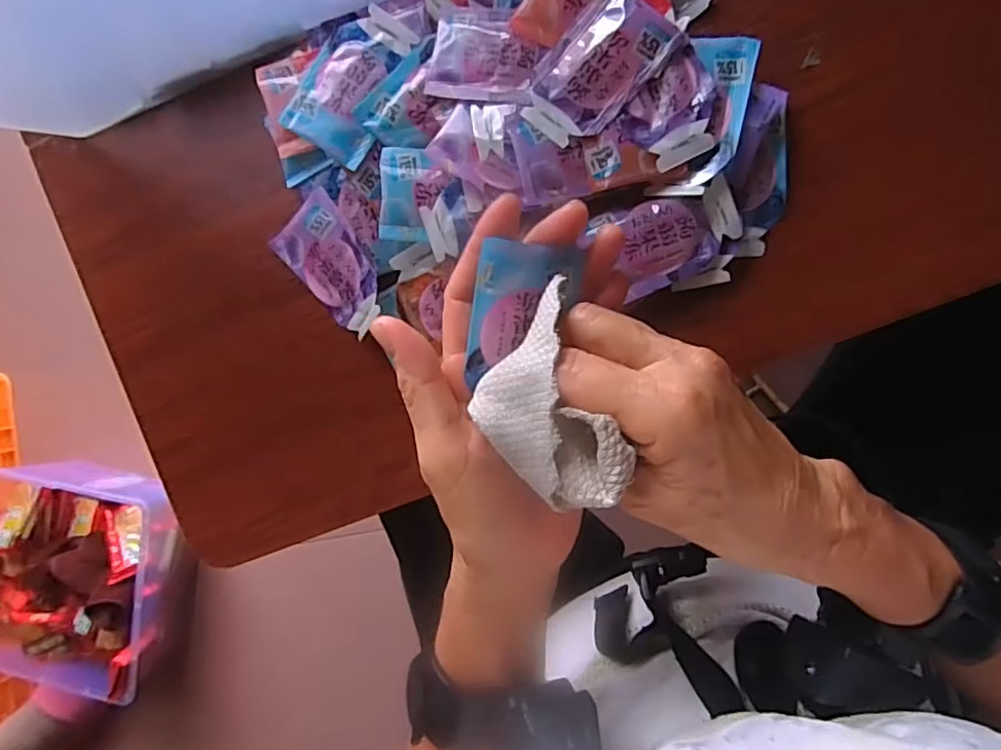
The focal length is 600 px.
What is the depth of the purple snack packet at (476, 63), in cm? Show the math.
Endpoints: (427, 61), (539, 61)
True size ≈ 5.7 cm
Size in the image = 539 - 427 = 112 px
Distance = focal length · true size / size in the image = 600 · 5.7 / 112 = 30.5 cm
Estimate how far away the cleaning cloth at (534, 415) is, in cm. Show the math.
Endpoints: (538, 304), (620, 500)
True size ≈ 7.8 cm
Size in the image = √((620 - 538)² + (500 - 304)²) = 212 px
Distance = focal length · true size / size in the image = 600 · 7.8 / 212 = 22.1 cm
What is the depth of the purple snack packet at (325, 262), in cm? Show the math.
Endpoints: (293, 216), (379, 312)
True size ≈ 7.2 cm
Size in the image = √((379 - 293)² + (312 - 216)²) = 129 px
Distance = focal length · true size / size in the image = 600 · 7.2 / 129 = 33.5 cm
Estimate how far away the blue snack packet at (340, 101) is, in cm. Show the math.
Endpoints: (382, 43), (315, 146)
True size ≈ 6.4 cm
Size in the image = √((382 - 315)² + (146 - 43)²) = 123 px
Distance = focal length · true size / size in the image = 600 · 6.4 / 123 = 31.2 cm
